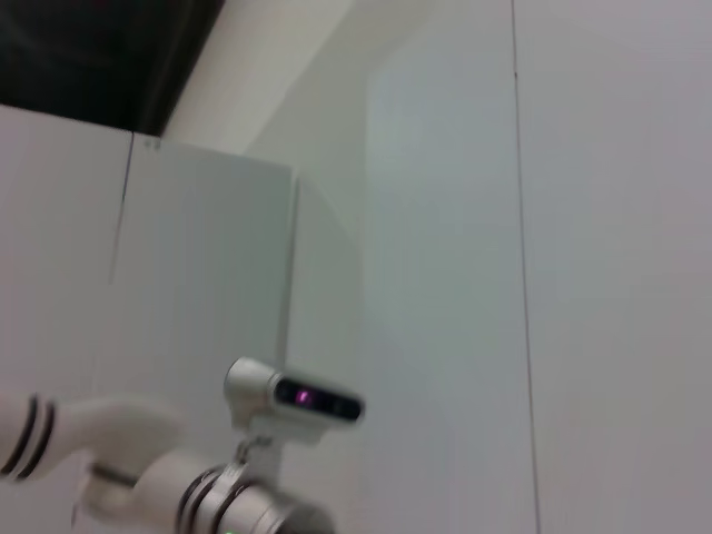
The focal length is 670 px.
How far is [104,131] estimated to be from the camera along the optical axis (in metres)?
1.471

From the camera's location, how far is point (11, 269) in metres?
1.328

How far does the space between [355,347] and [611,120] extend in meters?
0.593

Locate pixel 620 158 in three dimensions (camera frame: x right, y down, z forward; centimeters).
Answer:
(24.4, -10.6, 64.4)

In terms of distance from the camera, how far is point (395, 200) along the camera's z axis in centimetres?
105.1

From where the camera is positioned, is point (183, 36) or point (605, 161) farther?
point (183, 36)

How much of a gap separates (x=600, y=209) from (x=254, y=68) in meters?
1.516

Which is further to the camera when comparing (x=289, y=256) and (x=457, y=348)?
(x=289, y=256)

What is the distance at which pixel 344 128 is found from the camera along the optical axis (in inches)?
51.60

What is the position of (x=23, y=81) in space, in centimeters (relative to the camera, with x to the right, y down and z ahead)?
(-191.0, -106.1, 382.3)

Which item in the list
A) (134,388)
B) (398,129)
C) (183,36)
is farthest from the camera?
(183,36)

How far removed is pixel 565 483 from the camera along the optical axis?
2.140 feet

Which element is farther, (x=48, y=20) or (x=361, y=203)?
(x=48, y=20)

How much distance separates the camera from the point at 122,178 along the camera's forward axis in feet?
4.776

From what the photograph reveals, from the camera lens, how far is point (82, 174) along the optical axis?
143.0 centimetres

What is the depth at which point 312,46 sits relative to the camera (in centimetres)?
153.2

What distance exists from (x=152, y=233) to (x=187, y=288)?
0.462 feet

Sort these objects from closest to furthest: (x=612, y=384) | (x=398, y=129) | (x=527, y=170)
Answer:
(x=612, y=384) < (x=527, y=170) < (x=398, y=129)

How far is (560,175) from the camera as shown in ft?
2.351

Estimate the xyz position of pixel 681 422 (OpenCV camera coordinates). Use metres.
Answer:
(0.257, 0.123, 0.551)

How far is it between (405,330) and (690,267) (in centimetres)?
46.5

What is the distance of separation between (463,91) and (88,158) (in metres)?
0.893

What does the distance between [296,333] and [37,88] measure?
10.405 ft
